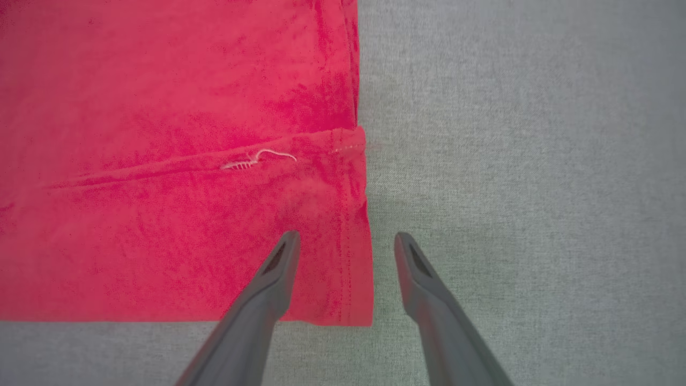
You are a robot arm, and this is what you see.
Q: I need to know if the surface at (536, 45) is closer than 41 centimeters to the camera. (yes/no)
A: Yes
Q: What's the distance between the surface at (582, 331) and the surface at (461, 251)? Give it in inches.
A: 3.4 inches
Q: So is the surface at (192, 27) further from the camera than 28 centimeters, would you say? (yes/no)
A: No
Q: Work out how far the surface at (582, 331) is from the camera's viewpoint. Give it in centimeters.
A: 14.7 centimeters
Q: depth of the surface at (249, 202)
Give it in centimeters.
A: 14.3 centimeters
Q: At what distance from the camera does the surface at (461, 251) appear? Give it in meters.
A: 0.152 meters
